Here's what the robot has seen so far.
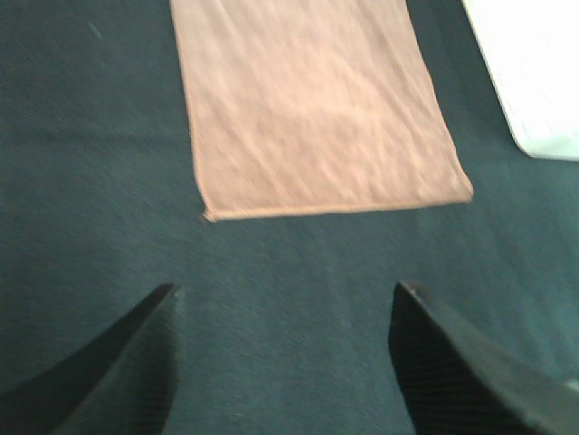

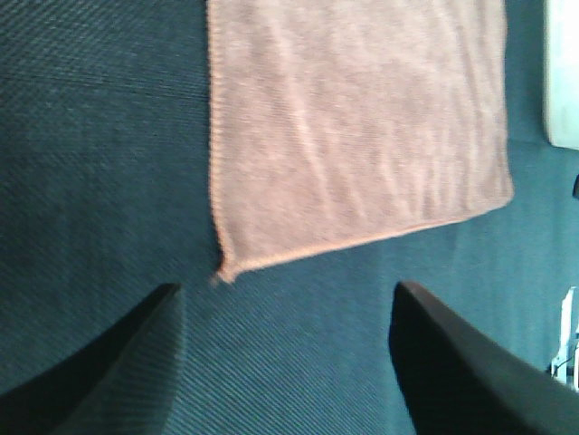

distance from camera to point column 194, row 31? 17.7 cm
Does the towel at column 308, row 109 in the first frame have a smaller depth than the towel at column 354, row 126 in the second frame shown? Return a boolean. false
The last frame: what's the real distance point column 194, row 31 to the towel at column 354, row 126 11.1 cm
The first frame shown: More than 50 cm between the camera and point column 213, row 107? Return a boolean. false
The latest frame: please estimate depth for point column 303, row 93 22.3 cm
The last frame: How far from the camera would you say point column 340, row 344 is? 25.3 cm
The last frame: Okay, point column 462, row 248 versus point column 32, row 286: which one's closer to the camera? point column 32, row 286
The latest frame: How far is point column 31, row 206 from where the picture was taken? 13.7 cm
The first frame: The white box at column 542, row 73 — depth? 62.0 cm
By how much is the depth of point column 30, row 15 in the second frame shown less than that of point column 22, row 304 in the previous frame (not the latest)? 13.1 cm
